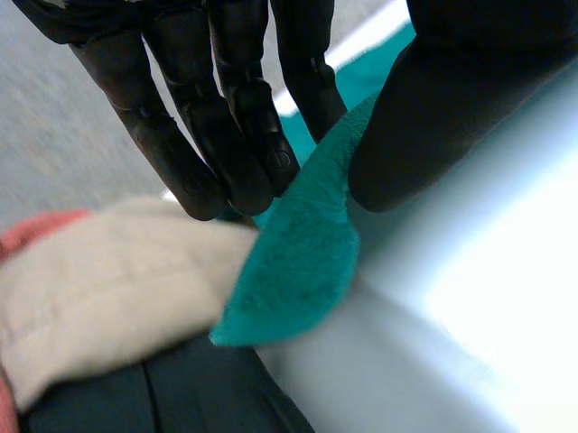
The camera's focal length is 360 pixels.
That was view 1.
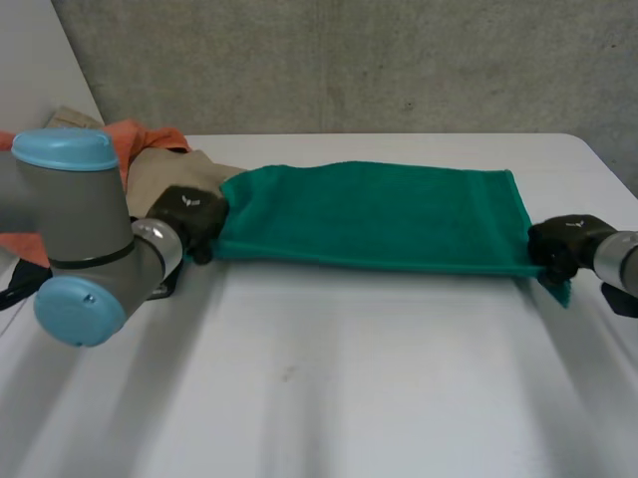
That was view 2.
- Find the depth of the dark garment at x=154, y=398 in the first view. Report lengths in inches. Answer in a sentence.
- The z-distance from the camera to the dark garment at x=154, y=398 in the first view is 7.2 inches.
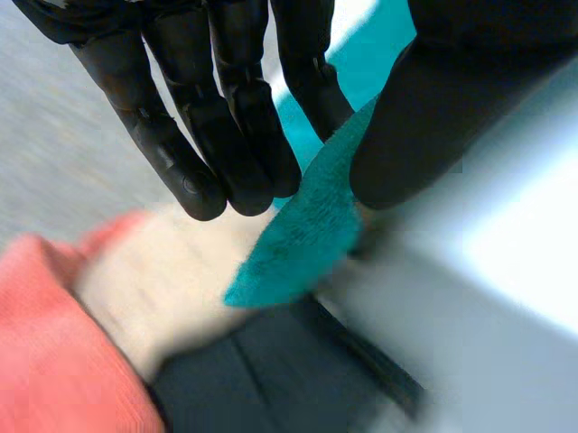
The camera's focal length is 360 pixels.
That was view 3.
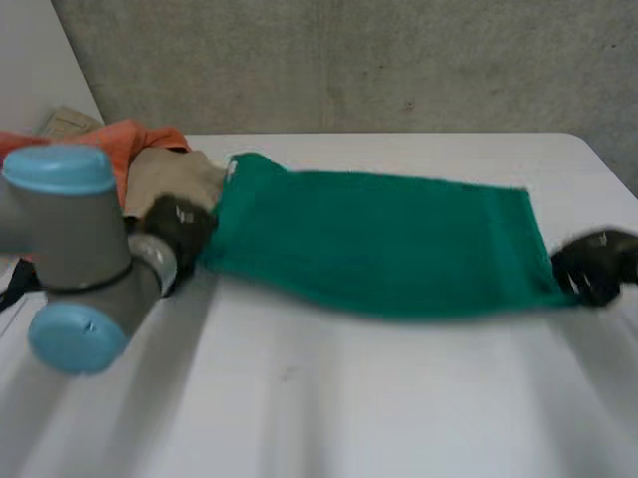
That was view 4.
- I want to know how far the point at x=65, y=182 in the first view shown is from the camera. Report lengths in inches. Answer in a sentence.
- The camera's distance to the point at x=65, y=182 in the first view shown comes out to 21.4 inches.
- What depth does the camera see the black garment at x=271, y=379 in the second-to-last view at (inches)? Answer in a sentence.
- The camera depth at the black garment at x=271, y=379 in the second-to-last view is 7.8 inches.
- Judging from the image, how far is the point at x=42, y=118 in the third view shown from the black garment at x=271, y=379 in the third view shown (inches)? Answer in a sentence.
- The direct distance between the point at x=42, y=118 in the third view shown and the black garment at x=271, y=379 in the third view shown works out to 20.7 inches.
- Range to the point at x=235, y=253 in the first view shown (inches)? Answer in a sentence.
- The camera sees the point at x=235, y=253 in the first view shown at a depth of 9.3 inches.
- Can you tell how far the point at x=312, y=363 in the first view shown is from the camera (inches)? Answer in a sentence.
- From where the picture was taken, the point at x=312, y=363 in the first view shown is about 7.9 inches away.
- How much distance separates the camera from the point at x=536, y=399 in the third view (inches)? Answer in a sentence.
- Measured from the camera, the point at x=536, y=399 in the third view is 5.8 inches away.
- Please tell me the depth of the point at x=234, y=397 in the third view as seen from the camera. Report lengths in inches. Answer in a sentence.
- The depth of the point at x=234, y=397 in the third view is 7.7 inches.
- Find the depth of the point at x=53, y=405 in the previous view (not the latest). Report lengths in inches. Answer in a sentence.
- By my estimate, the point at x=53, y=405 in the previous view (not the latest) is 7.6 inches from the camera.
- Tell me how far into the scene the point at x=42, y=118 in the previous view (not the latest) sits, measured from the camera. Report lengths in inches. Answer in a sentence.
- The estimated depth of the point at x=42, y=118 in the previous view (not the latest) from the camera is 20.1 inches.
